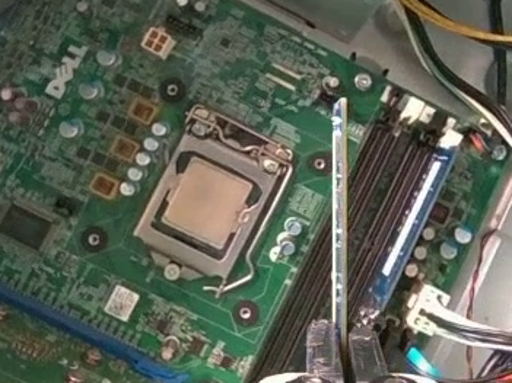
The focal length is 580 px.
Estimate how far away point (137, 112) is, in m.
0.26
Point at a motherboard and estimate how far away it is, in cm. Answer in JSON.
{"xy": [107, 249], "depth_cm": 25.8}
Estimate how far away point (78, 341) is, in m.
0.24
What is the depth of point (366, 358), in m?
0.12
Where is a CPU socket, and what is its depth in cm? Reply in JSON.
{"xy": [213, 200], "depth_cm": 25.7}
